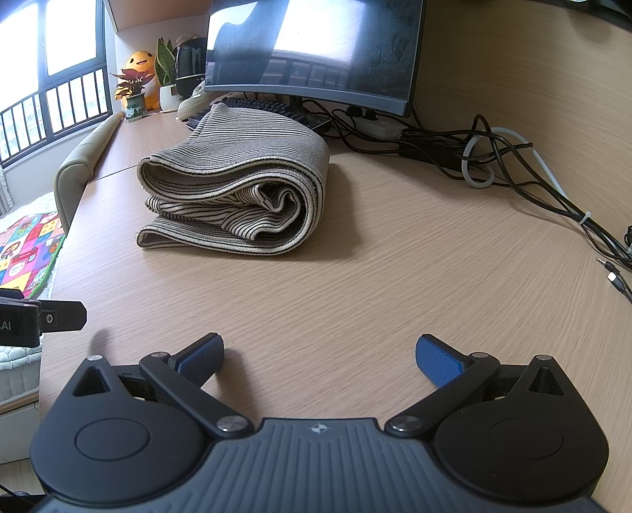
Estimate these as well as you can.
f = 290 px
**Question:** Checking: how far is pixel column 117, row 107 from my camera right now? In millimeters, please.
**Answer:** 1713 millimeters

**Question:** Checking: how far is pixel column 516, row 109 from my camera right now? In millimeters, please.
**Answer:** 296 millimeters

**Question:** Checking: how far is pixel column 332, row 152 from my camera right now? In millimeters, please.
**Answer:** 415 millimeters

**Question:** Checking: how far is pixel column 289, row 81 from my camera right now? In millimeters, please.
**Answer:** 373 millimeters

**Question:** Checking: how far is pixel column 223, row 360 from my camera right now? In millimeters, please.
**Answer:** 138 millimeters

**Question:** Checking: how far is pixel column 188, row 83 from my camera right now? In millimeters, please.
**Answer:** 844 millimeters

